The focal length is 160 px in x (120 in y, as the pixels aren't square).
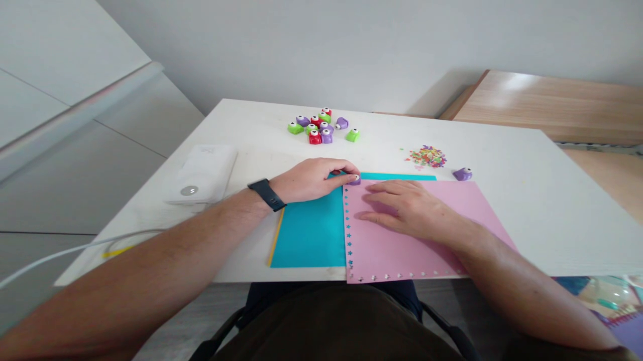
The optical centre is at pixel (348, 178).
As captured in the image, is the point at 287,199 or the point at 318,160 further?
the point at 318,160

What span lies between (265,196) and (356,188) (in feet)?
0.53

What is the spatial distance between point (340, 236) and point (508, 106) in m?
1.17

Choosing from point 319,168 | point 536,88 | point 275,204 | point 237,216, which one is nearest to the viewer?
point 237,216

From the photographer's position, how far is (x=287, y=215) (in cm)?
25.9

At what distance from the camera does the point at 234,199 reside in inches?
7.25

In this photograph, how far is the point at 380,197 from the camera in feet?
0.80

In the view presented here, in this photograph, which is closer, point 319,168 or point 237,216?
point 237,216

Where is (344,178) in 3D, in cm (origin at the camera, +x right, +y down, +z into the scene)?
(-0.6, 0.1, 26.2)

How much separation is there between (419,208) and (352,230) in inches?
4.61

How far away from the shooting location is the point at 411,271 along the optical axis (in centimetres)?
23.2

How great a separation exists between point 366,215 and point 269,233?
0.15 metres

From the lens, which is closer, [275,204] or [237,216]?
[237,216]

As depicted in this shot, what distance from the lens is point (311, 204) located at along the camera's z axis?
0.900ft

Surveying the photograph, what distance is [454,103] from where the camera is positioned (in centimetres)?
81.5

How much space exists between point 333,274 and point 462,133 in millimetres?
556

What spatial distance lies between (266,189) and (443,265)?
0.989 feet

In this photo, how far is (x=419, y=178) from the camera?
13.54 inches

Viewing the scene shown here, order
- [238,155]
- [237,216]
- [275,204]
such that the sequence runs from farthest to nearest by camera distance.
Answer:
[238,155]
[275,204]
[237,216]

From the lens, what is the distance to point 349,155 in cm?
35.0

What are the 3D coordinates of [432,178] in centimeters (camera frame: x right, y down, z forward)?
(18.4, 0.1, 34.4)

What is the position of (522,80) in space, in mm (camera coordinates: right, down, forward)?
(775, -575, 691)

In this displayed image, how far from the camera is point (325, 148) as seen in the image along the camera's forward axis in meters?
0.35
